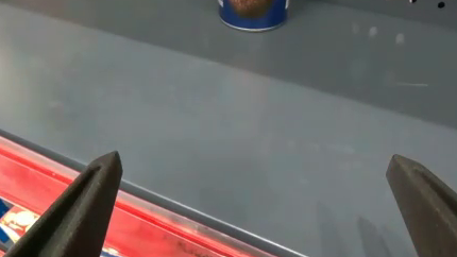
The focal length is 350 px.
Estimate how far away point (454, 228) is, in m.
0.088
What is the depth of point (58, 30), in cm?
29.9
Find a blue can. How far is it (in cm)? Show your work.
Location: (253, 3)
Opposite edges: (219, 7), (287, 7)
Size in pixels = 287 - 219 = 68 px
Actual size ≈ 5.6 cm
Distance = focal length · actual size / size in pixels = 350 · 5.6 / 68 = 28.8 cm
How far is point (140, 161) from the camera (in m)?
0.204
